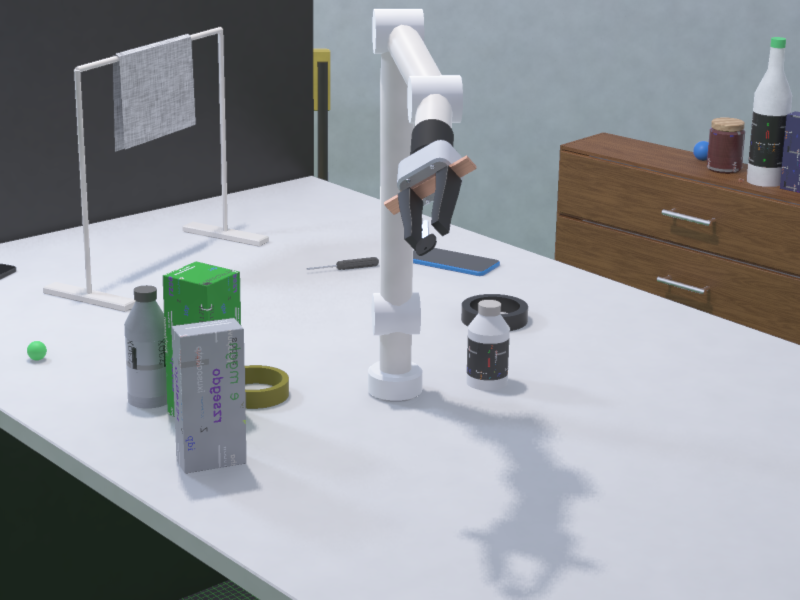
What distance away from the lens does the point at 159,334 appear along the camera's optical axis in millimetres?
2126

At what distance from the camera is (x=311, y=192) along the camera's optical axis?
3.100m

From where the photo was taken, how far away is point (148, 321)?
6.953ft

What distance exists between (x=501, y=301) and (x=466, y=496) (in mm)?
624

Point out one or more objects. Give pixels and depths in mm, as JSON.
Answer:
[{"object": "ball", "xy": [36, 350], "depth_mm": 2288}]

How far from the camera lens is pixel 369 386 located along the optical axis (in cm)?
219.9

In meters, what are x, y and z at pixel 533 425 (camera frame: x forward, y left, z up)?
(2.121, -0.173, -0.162)

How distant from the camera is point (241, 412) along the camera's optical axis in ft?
6.489

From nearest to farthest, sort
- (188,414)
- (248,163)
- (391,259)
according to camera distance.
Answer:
(188,414) < (391,259) < (248,163)

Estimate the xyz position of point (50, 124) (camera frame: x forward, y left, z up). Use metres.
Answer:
(2.798, 0.596, 0.299)

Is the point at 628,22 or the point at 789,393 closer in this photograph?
the point at 789,393

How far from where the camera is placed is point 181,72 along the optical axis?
8.614ft

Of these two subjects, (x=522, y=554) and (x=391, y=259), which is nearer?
(x=522, y=554)

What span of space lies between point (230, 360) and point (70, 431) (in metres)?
0.273

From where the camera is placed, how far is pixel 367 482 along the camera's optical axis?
77.19 inches

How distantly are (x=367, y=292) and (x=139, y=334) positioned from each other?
0.549 meters

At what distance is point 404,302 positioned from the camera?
215.3 centimetres

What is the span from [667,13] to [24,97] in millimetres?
2532
